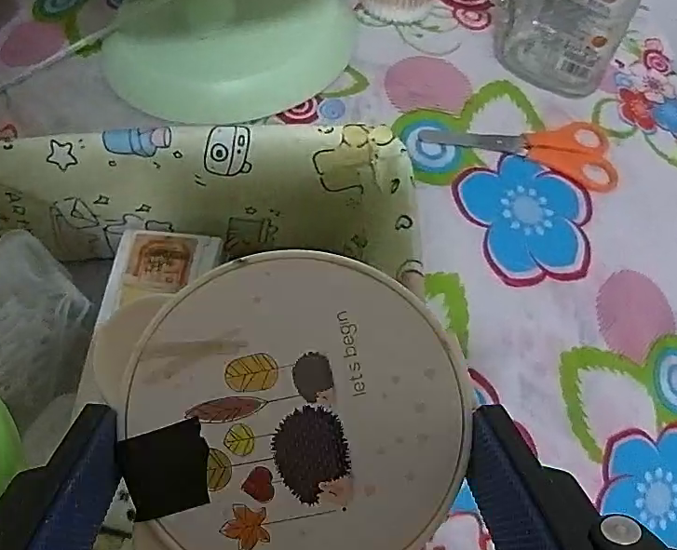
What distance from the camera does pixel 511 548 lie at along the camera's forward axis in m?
0.090

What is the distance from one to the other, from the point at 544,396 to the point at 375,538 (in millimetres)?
184

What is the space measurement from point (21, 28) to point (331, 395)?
41.6 cm

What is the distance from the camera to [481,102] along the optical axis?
34.8 centimetres

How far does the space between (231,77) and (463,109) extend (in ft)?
0.474

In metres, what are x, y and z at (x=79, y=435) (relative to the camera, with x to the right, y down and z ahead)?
(-0.048, 0.031, 0.097)

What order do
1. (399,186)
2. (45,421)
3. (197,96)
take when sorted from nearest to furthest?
(399,186) → (45,421) → (197,96)

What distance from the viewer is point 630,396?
26.5 cm

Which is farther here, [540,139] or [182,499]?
[540,139]

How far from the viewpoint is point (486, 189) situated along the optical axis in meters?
0.317

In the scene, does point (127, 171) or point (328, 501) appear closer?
point (328, 501)

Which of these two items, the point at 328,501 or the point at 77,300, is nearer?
the point at 328,501

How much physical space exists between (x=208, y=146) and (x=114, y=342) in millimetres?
104

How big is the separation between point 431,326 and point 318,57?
267mm

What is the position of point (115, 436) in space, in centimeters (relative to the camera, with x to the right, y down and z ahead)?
(-4.6, 3.4, 10.9)

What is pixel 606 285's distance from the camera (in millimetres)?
293

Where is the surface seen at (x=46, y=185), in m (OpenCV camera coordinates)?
(-0.118, -0.036, 0.209)

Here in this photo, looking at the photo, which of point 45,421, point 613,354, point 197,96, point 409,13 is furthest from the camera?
point 409,13

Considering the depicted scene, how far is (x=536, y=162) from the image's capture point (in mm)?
329

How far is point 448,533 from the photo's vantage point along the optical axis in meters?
0.234

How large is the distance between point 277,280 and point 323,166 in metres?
0.097

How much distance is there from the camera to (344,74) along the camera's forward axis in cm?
35.2

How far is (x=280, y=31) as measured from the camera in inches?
13.37
